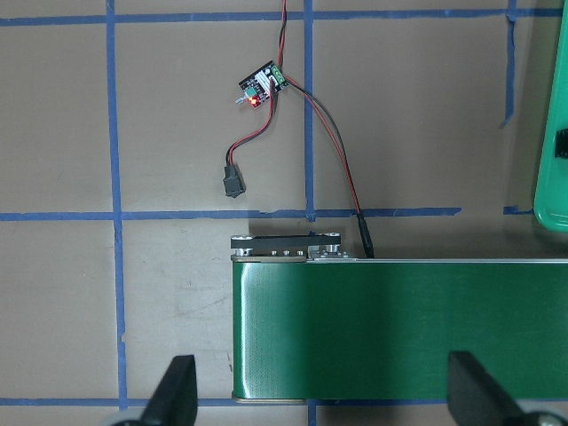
Estimate how far from the lens the point at <5, 198> is. Tell me briefly.
=> Depth: 20.4 in.
Of the point at <432, 216> and the point at <349, 279>, which lies nearer to the camera? Tell me briefly.
=> the point at <349, 279>
Give me the range from the camera to the point at <239, 412>. Tell me briefly.
=> It's 20.8 in away.
Tell me the distance between the camera and the point at <479, 44>. Tell me briefly.
=> Roughly 19.6 in from the viewpoint.
Depth reading at the point at <422, 65>? Tell me briefly.
=> About 19.7 in from the camera.
How far is the point at <239, 412> away from the point at <39, 203>? Tell me briefly.
=> approx 14.5 in
Give the depth of the point at <39, 203> relative to the camera. Tell me briefly.
=> Looks like 20.4 in.
